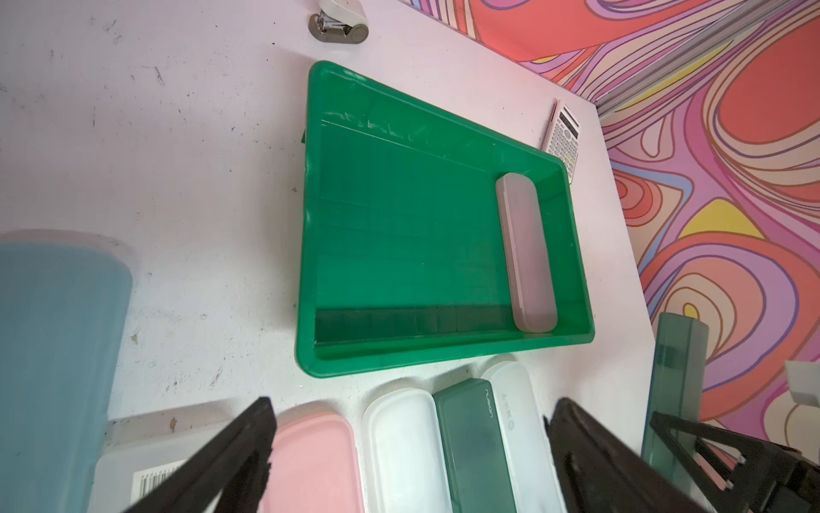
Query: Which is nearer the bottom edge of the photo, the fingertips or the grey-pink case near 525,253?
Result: the fingertips
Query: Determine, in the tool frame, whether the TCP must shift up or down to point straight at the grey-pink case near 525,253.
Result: down
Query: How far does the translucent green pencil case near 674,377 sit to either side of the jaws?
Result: 0.272 m right
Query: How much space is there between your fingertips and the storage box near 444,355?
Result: about 0.164 m
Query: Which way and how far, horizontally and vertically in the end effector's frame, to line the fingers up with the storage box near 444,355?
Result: 0.029 m right, 0.102 m down
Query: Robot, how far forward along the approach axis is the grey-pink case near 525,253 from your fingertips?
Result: about 0.291 m
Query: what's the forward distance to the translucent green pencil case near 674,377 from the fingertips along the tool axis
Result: about 0.147 m
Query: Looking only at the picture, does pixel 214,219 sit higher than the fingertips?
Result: yes
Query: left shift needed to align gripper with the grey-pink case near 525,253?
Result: no
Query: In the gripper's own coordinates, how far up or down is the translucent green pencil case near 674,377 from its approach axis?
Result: 0.154 m down
